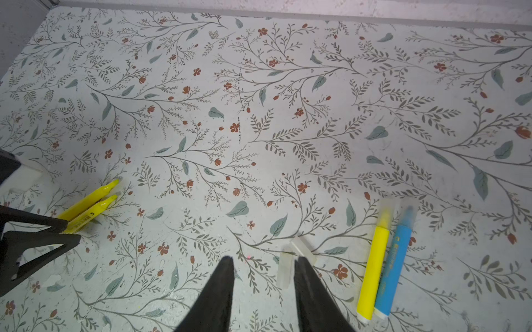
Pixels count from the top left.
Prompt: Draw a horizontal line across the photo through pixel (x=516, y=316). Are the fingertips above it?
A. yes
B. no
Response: A

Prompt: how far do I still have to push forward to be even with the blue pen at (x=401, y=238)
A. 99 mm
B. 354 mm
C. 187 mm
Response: A

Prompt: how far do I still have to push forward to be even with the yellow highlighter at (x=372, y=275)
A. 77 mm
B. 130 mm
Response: A

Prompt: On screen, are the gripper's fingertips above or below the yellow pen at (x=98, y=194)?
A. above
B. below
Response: B

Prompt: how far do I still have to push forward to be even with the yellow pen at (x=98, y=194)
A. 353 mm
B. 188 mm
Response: B

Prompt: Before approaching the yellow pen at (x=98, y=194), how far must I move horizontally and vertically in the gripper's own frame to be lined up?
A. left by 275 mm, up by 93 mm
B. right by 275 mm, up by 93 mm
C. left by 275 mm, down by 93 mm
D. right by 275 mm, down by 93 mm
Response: C

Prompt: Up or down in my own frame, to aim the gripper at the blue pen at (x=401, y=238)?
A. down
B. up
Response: A

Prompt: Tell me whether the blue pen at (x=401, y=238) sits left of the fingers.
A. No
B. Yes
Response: A

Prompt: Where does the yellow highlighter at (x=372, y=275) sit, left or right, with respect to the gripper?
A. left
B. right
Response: B

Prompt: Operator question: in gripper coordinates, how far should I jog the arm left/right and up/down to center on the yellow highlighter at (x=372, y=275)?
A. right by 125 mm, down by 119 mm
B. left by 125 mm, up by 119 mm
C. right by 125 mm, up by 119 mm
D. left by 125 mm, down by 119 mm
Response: A

